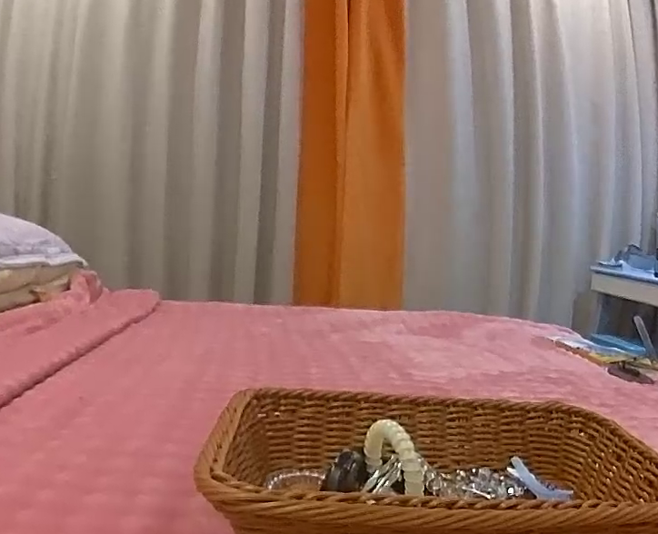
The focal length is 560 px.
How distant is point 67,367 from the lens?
2.216ft

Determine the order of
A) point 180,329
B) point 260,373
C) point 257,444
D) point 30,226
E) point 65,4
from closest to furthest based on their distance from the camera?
point 257,444 < point 260,373 < point 180,329 < point 30,226 < point 65,4

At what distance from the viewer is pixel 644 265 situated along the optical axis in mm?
2050

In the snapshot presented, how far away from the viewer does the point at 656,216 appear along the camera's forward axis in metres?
2.248

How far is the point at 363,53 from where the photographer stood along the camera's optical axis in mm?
2117

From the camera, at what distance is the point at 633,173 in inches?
88.58

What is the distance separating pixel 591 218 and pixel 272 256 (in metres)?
1.367

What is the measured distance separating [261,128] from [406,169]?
22.64 inches

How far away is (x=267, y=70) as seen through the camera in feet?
6.814

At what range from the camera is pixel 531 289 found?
2.195 metres

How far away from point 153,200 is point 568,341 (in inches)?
59.77

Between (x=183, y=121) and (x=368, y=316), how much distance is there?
3.784 feet

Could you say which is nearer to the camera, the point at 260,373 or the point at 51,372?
the point at 51,372

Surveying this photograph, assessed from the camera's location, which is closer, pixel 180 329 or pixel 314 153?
pixel 180 329

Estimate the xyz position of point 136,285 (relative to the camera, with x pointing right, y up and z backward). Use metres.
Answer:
(-0.727, -0.055, -2.051)

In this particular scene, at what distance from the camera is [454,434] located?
0.403 m

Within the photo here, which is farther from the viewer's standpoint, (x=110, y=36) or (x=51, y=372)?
(x=110, y=36)

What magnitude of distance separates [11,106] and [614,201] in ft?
8.374

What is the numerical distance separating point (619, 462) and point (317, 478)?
0.720ft

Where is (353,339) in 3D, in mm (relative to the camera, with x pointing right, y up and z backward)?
(47, -133, -1039)

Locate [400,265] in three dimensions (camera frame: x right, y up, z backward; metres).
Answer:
(0.276, 0.011, -2.174)

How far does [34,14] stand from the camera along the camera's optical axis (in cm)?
197.8

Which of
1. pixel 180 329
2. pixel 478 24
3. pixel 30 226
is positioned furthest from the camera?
pixel 478 24
